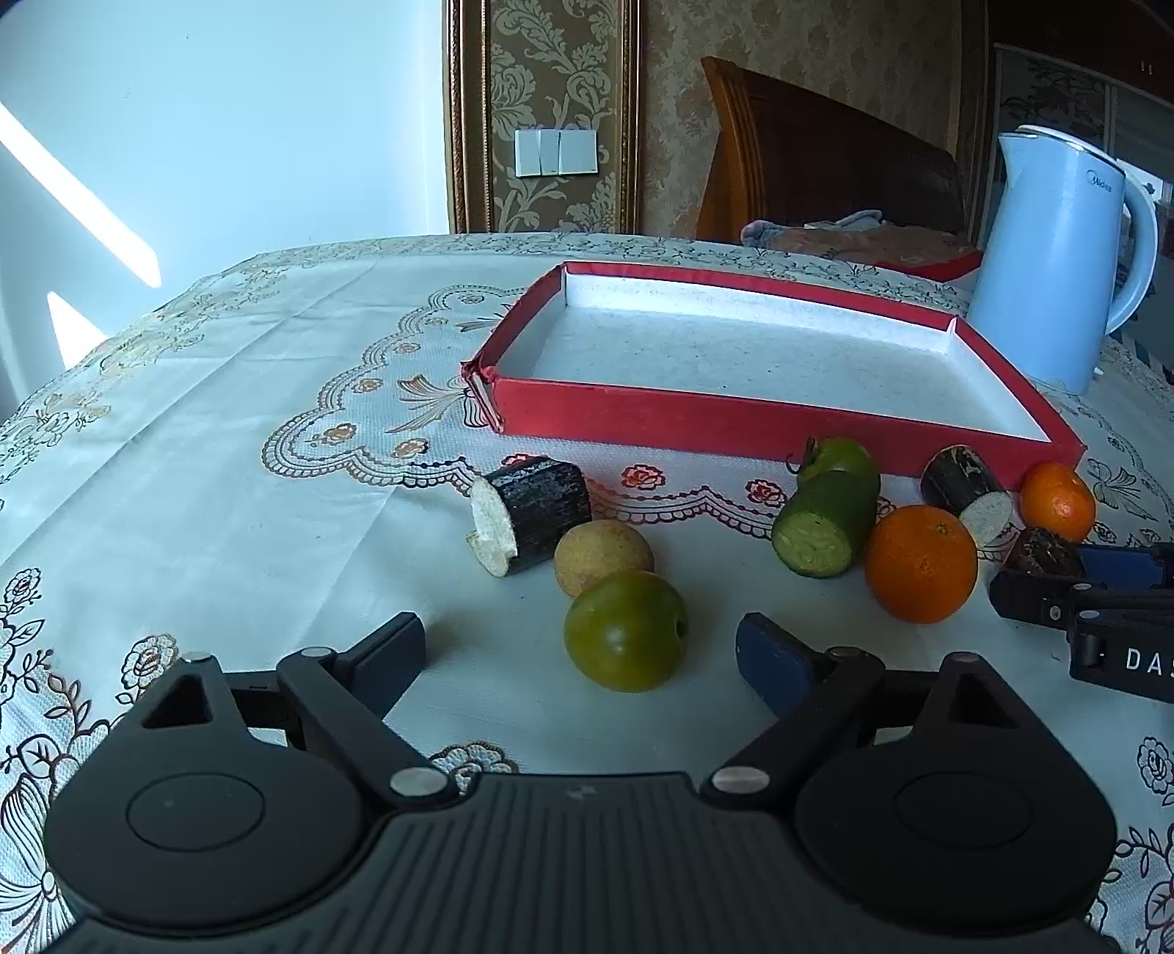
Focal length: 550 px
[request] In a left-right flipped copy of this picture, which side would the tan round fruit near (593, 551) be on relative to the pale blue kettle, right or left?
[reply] right
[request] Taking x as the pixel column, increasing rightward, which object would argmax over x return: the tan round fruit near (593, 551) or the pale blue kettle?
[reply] the pale blue kettle
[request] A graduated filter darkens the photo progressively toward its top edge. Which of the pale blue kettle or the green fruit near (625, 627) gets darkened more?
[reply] the pale blue kettle
